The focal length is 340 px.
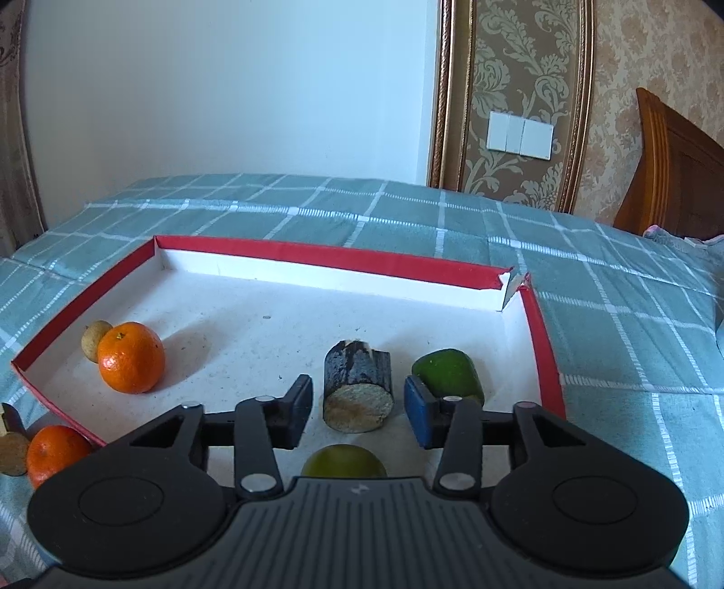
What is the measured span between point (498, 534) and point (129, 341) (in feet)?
0.616

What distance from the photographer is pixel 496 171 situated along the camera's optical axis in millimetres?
689

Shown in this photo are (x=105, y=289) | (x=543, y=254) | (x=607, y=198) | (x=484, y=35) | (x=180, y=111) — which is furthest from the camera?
(x=607, y=198)

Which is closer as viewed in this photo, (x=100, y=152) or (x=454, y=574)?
(x=454, y=574)

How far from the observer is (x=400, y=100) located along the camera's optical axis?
0.674 metres

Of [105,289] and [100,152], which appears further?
[100,152]

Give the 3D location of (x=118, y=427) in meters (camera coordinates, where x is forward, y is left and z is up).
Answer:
(0.145, 0.134, -0.070)

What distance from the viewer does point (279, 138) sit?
71.6 centimetres

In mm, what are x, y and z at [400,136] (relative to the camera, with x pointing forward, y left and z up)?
(722, -97, 388)

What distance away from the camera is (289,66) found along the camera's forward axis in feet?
2.026

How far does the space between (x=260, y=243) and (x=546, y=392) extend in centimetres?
22.4

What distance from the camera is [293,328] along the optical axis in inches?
8.71

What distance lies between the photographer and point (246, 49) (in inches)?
22.94

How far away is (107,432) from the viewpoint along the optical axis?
14.1 cm

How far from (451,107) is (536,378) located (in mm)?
631

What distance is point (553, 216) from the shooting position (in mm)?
450

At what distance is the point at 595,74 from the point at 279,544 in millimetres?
1036

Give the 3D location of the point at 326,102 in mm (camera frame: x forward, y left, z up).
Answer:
(672, 74, 453)

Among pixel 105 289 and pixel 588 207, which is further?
pixel 588 207

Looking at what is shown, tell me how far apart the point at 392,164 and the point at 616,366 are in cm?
68.8

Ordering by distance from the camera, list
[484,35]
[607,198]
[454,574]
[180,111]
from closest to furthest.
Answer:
1. [454,574]
2. [484,35]
3. [180,111]
4. [607,198]

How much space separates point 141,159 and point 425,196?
75.0 cm

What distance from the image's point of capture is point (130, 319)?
22.1cm
